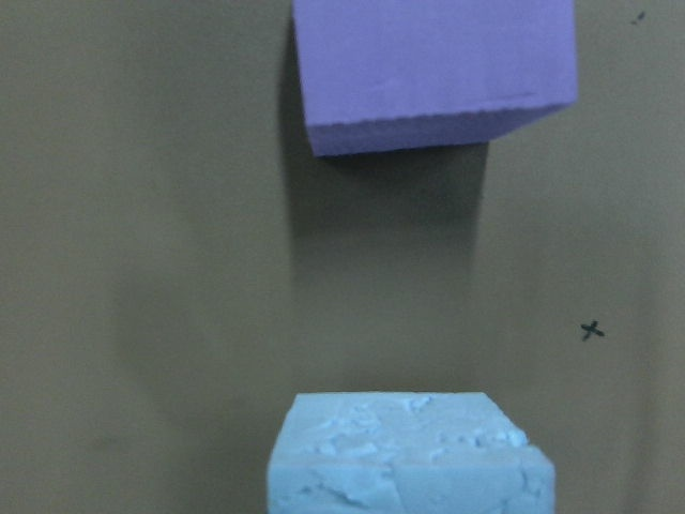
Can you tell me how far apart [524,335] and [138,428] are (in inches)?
5.47

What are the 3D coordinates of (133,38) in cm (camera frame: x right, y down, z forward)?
(-6.9, -7.1, 16.1)

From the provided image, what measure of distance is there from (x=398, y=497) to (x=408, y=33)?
3.69 inches

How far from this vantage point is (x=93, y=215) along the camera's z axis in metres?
0.17

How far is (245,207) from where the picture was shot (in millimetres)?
167

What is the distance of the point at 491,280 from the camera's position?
0.17m

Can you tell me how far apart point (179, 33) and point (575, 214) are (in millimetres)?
146

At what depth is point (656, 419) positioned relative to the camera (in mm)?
178

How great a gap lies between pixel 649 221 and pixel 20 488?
0.24 meters

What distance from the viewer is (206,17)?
6.35 inches

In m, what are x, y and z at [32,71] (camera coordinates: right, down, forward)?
(-0.102, -0.060, 0.161)

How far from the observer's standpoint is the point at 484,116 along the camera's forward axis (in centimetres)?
11.4

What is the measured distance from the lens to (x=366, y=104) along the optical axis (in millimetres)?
107

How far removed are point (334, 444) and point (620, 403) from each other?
0.12 metres

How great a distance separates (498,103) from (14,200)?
15.5cm

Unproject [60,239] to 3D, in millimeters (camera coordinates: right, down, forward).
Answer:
(-95, -5, 166)

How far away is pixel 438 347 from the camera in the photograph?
0.568 feet

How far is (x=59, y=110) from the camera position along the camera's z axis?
0.533 ft
